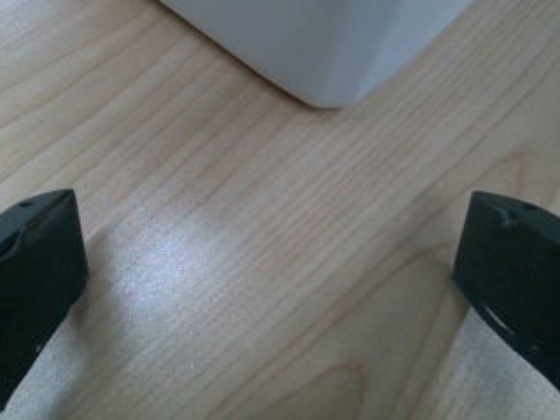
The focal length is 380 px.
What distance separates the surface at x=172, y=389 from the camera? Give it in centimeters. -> 8.8 cm
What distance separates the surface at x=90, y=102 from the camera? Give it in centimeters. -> 11.6 cm
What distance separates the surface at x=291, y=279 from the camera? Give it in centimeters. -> 10.2 cm
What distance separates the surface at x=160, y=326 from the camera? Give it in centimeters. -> 9.3 cm
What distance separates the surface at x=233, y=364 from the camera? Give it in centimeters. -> 9.2 cm
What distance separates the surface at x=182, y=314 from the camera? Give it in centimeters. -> 9.5 cm
